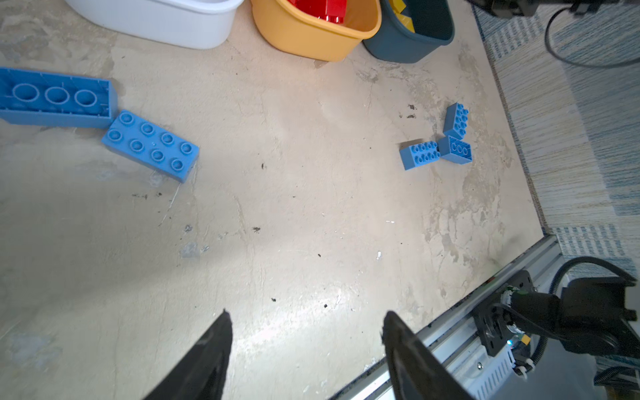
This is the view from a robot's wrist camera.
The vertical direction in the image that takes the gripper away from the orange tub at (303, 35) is down.
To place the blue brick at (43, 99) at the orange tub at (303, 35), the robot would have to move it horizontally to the right in the image.
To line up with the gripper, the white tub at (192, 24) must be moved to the right in this image.
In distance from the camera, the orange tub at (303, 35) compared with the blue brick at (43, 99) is farther.
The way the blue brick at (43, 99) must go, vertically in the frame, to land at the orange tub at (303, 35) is up.
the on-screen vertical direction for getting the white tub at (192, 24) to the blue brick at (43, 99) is down
